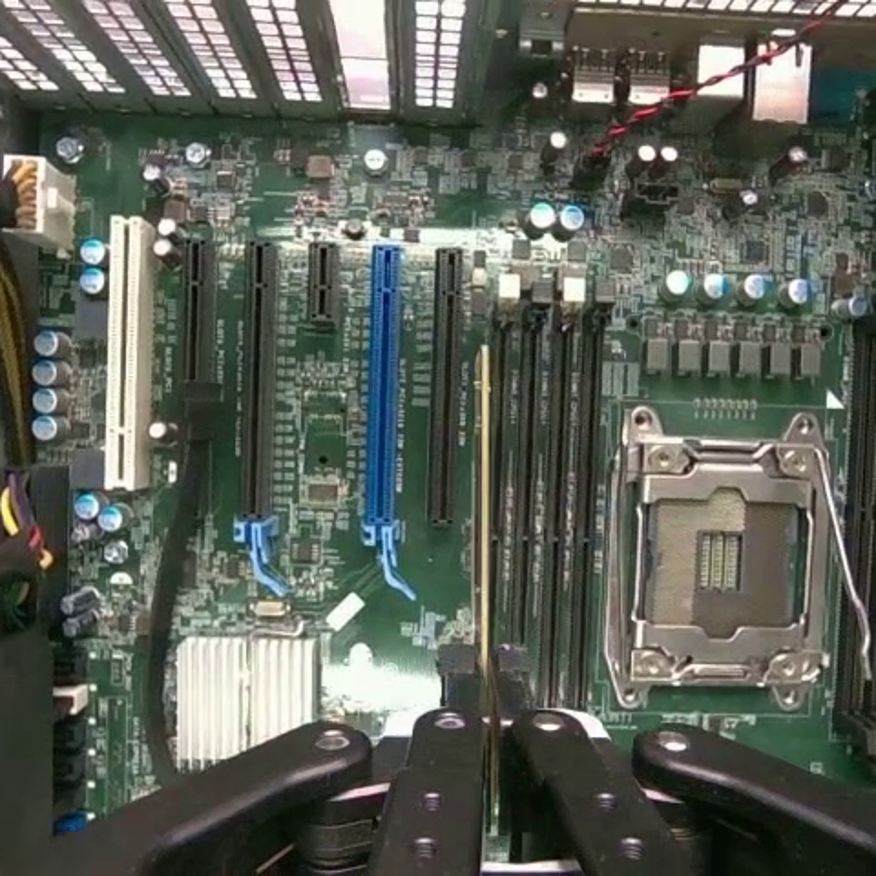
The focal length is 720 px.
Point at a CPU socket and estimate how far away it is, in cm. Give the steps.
Pixel: (719, 524)
Edge pixels: (715, 684), (719, 438)
Span in pixels = √((719 - 715)² + (684 - 438)²) = 246 px
Real span ≈ 8.3 cm
Depth = focal length × real span / span in pixels = 720 × 8.3 / 246 = 24.3 cm
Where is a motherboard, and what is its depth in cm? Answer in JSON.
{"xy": [541, 402], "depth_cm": 24.0}
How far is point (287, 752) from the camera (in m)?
0.097
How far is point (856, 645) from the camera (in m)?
0.242
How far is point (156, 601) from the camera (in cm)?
22.9
